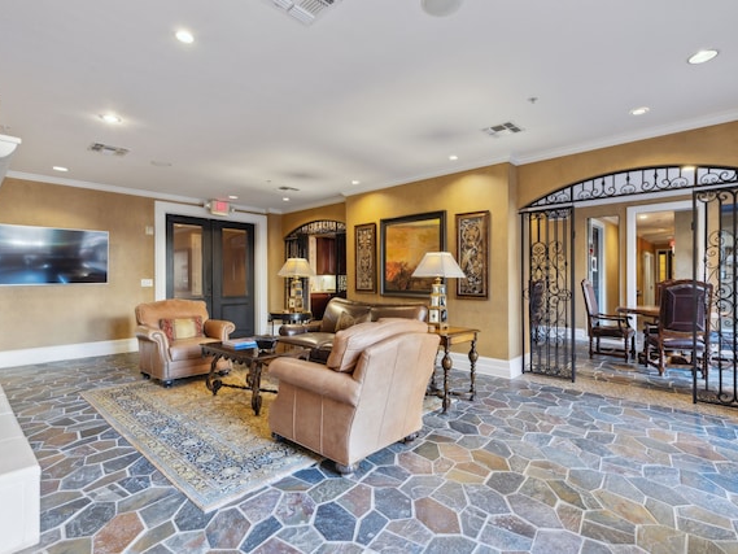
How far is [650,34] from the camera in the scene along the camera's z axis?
2358 millimetres

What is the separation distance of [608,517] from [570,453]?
73 cm

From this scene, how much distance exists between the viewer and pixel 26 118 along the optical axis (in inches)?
149

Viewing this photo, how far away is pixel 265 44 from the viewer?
2.55 m

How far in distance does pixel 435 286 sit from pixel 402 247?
6.18ft

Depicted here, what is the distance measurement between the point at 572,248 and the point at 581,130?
1.32m

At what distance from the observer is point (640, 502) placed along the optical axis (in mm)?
2103

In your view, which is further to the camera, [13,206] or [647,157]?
[13,206]

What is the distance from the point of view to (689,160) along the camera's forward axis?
3650 millimetres

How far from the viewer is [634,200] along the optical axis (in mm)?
6849

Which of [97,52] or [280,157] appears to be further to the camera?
[280,157]

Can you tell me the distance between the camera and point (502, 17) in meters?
2.22

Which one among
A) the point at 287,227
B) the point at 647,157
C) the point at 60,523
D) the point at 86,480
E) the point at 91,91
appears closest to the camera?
the point at 60,523

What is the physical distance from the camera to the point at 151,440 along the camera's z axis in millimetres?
3027

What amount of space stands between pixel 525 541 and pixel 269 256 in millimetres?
7631

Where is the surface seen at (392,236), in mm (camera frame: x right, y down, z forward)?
(379, -632, 5973)

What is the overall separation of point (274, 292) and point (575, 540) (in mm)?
7560

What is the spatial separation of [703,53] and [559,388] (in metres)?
3.31

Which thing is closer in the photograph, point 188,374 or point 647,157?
point 647,157

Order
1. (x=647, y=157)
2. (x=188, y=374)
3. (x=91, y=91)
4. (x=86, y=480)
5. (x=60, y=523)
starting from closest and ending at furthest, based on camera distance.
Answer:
(x=60, y=523) < (x=86, y=480) < (x=91, y=91) < (x=647, y=157) < (x=188, y=374)

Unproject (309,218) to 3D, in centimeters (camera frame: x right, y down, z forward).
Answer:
(-121, -120, 792)

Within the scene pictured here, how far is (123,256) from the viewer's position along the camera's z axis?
261 inches

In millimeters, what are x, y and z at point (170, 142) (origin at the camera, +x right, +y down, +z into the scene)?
(-2222, -1517, 4385)
